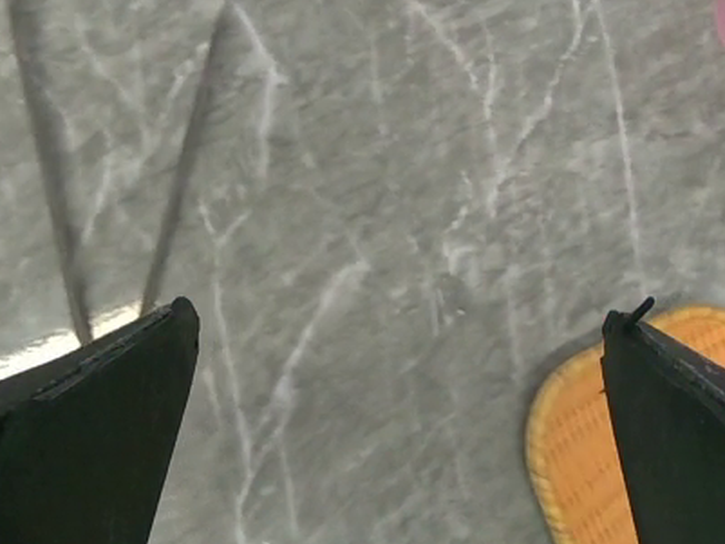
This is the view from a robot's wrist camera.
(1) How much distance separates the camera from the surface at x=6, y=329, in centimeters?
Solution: 39.4 cm.
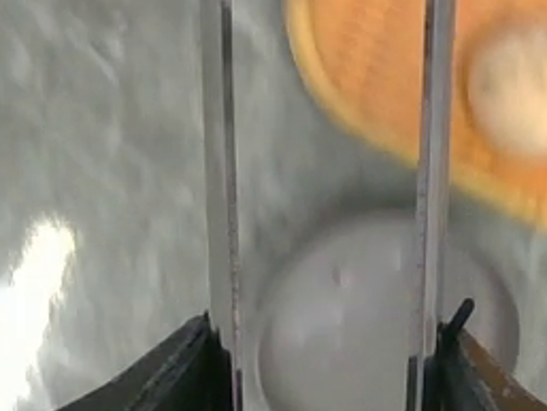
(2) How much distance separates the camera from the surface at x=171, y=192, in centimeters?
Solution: 35.5 cm.
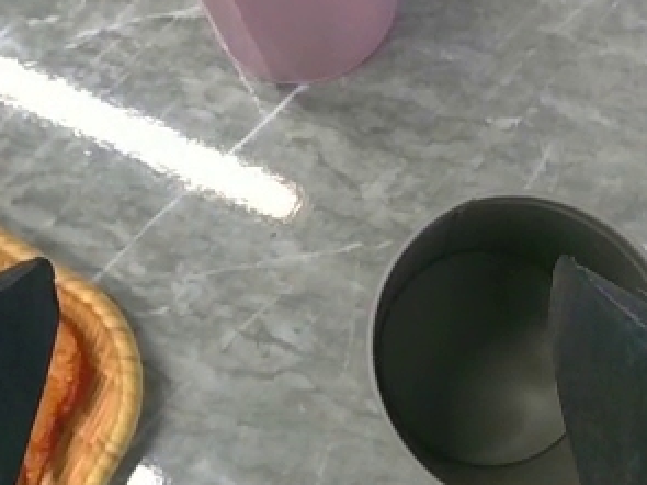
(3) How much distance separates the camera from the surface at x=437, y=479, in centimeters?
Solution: 27.9 cm.
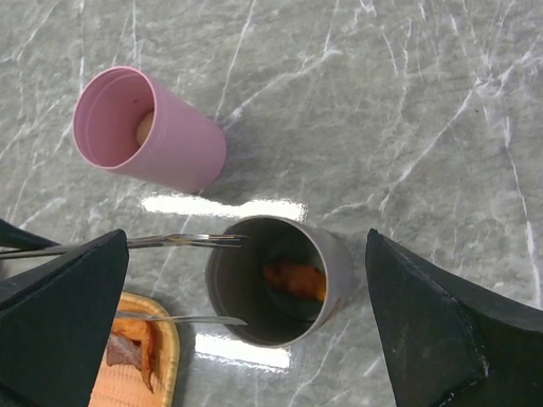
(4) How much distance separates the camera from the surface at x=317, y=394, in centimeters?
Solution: 46.1 cm.
